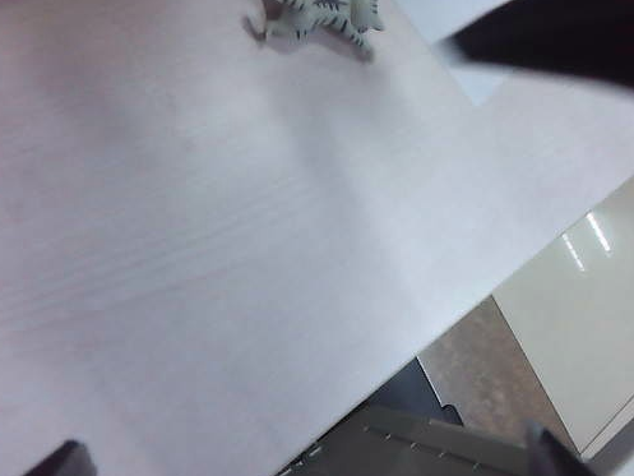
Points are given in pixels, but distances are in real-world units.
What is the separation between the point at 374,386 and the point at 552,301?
109.3 centimetres

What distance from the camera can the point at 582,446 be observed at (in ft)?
4.123

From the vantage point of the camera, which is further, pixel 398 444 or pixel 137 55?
pixel 398 444

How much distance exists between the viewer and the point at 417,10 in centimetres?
28.5

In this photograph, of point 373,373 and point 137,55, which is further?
point 373,373

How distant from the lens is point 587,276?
128.5cm

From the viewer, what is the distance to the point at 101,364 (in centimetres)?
22.7

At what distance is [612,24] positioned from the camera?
13.1cm

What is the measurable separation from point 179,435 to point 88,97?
0.446ft

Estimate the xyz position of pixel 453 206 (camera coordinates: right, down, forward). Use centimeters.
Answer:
(6.9, -1.6, 28.7)

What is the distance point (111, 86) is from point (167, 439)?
0.458 feet

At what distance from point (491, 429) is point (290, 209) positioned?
106.0 centimetres

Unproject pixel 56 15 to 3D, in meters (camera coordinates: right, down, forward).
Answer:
(-0.098, -0.084, 0.226)

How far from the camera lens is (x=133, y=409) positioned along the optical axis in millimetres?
230

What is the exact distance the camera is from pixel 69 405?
0.223m

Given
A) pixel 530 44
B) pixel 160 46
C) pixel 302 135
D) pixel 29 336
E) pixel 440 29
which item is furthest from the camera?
pixel 440 29

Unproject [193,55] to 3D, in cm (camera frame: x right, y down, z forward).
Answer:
(-5.1, -7.6, 24.4)

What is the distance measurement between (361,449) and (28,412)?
2.037 feet

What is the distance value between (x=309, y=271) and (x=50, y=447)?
117 millimetres

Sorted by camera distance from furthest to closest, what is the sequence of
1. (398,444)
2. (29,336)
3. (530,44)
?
(398,444) → (29,336) → (530,44)

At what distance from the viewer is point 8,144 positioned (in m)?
0.219

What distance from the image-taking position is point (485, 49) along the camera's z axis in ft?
0.498
